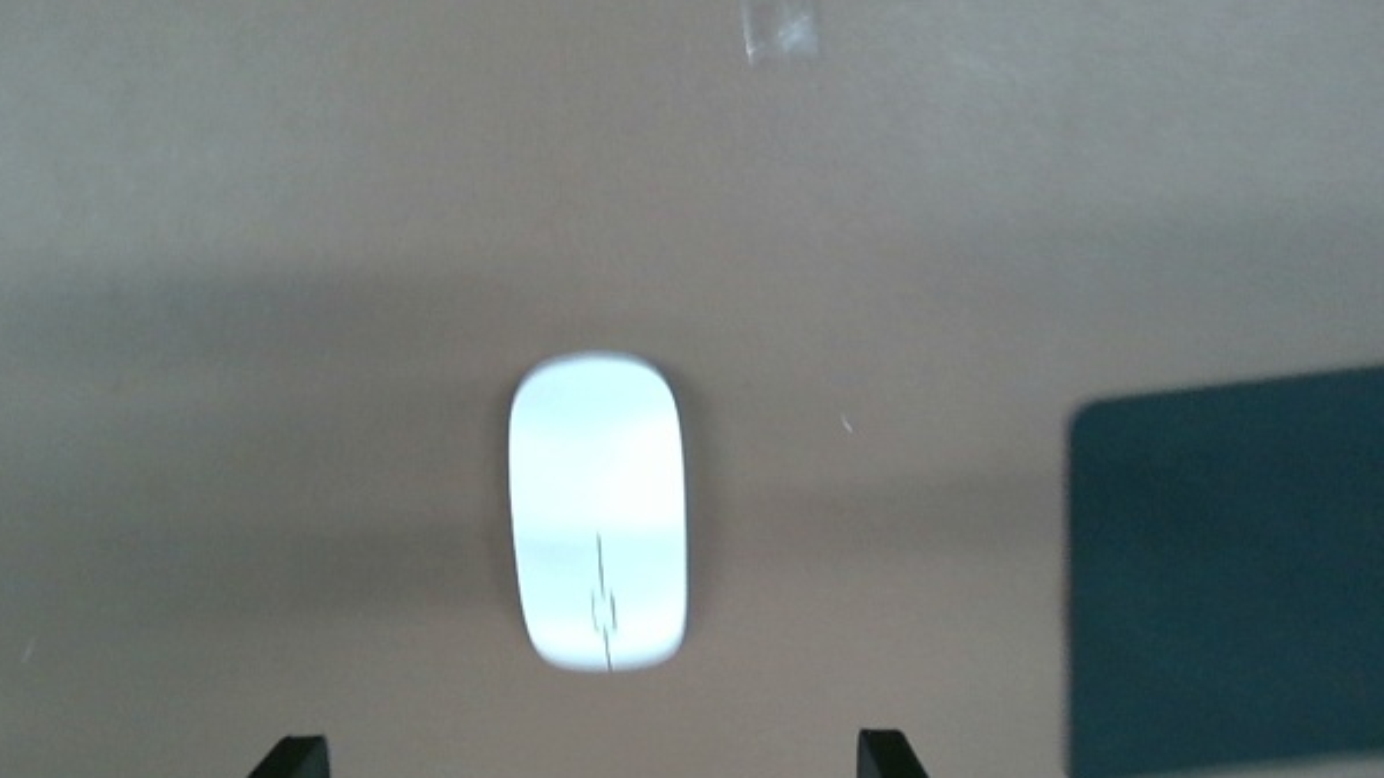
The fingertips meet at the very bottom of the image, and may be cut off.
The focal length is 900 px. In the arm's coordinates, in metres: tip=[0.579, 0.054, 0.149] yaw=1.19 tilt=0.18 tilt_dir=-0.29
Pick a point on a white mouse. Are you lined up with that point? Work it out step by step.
White mouse: at (597, 507)
Where the gripper would land: (616, 474)
Error right in the picture ≈ -0.007 m
Error up in the picture ≈ -0.012 m
Picture right, in the arm's axes = (cos(yaw), sin(yaw)) = (cos(1.19), sin(1.19)) = (0.372, 0.928)
Picture up, in the arm's axes = (-sin(yaw), cos(yaw)) = (-0.928, 0.372)
Move = error right * picture right + error up * picture up = -0.007 * (0.372, 0.928) + (-0.012) * (-0.928, 0.372) = (0.009, -0.011) m
Goal = tip + move = (0.579, 0.054) + (0.009, -0.011) = (0.588, 0.043) m
Distance to move = sqrt(0.009^2 + (-0.011)^2) = 0.014 m
Lined up (within 0.02 m)? 0.014 < 0.02, so yes
